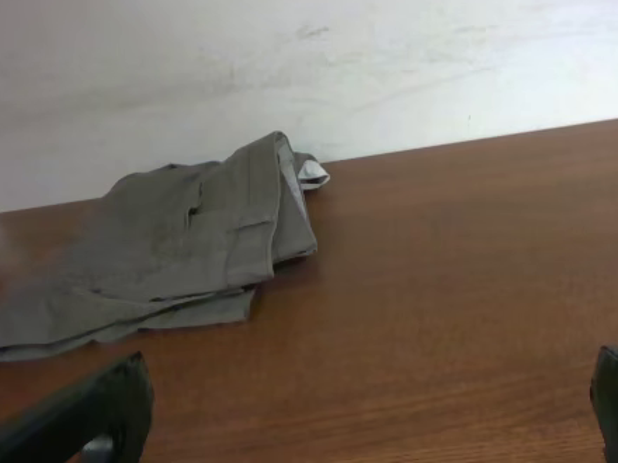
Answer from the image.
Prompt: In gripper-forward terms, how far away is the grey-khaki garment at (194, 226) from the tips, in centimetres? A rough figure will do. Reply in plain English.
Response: In the pointing direction, the distance still to close between the jaws and the grey-khaki garment at (194, 226) is 32 centimetres.

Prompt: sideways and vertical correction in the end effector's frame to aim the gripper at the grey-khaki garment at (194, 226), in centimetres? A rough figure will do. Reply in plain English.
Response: To line the gripper up with the grey-khaki garment at (194, 226) in its own frame, it should move 17 centimetres left and 13 centimetres down.

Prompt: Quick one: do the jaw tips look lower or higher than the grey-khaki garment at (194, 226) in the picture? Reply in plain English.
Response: The jaw tips are lower in the picture.

